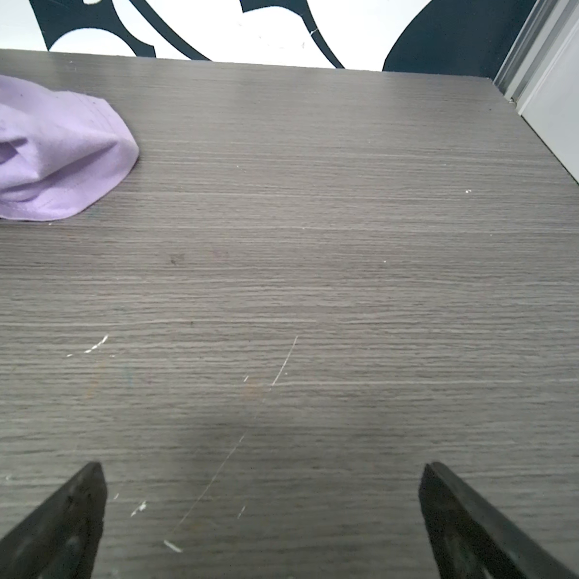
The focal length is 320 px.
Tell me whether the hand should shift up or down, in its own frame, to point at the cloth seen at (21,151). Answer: Up.
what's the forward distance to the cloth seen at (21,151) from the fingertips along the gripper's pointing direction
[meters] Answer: About 0.13 m.
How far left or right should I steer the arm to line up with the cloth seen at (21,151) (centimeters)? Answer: 13 cm left.
